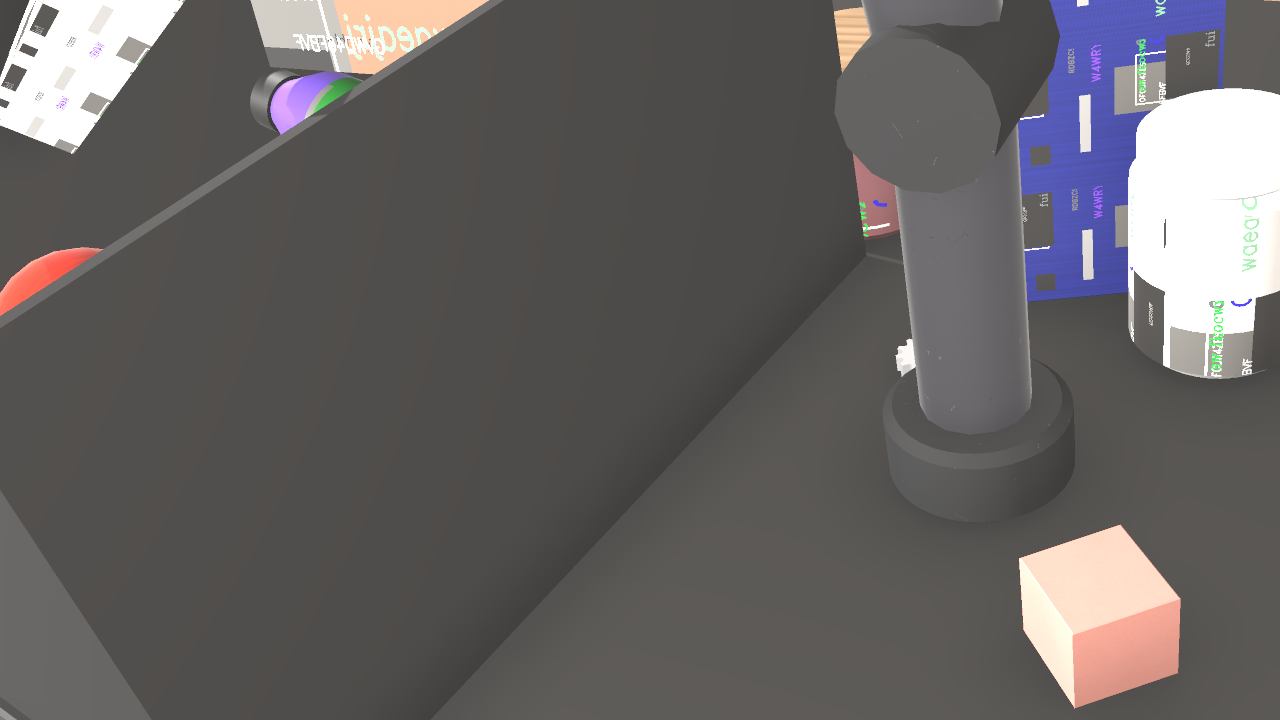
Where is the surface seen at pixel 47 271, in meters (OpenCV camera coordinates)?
(-0.219, -0.033, 0.500)

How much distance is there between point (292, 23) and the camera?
24.14 inches

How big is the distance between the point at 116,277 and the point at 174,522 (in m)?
0.075

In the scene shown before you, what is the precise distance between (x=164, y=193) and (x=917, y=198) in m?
0.414

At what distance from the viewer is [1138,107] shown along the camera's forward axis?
553 mm

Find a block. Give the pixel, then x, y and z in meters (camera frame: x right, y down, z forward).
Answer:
[1100, 615], at (0.144, 0.080, 0.423)

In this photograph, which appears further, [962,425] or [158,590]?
[962,425]

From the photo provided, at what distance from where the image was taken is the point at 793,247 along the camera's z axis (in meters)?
0.619

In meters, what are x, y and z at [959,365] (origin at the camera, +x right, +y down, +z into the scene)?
(0.115, 0.002, 0.485)

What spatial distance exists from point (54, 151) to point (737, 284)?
33.1 centimetres

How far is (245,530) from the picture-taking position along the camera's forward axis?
1.337ft

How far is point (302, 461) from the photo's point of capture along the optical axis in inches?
16.50

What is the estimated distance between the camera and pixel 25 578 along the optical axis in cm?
38.7

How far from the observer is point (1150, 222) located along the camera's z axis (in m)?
0.523

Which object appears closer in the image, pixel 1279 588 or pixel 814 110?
pixel 1279 588

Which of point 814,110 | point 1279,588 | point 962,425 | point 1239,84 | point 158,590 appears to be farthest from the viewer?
point 1239,84

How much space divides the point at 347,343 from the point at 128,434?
0.251 feet

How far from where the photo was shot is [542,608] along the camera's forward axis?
1.731ft
